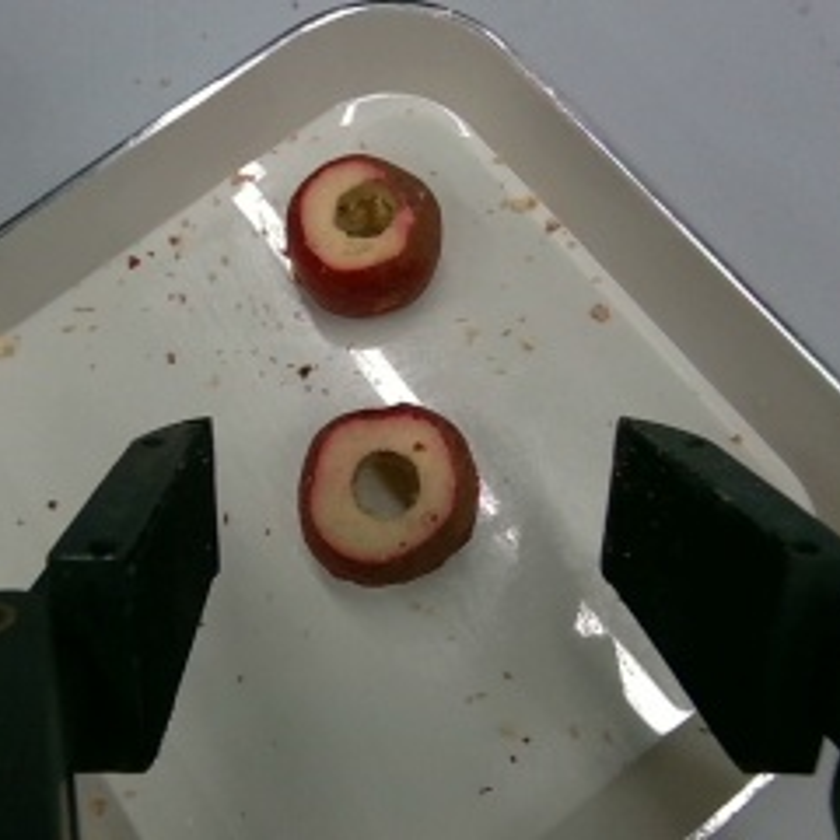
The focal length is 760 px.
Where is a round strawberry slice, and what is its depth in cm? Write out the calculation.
Pixel: (390, 481)
Edge pixels: (299, 497), (474, 497)
Size in the image = 474 - 299 = 175 px
Physical size ~ 2.8 cm
Distance = focal length * physical size / size in the image = 760 * 2.8 / 175 = 12.2 cm
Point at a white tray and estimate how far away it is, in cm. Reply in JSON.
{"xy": [456, 705], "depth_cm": 13.0}
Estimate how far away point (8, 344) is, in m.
0.153
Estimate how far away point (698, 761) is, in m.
0.118
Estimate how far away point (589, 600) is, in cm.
13.2
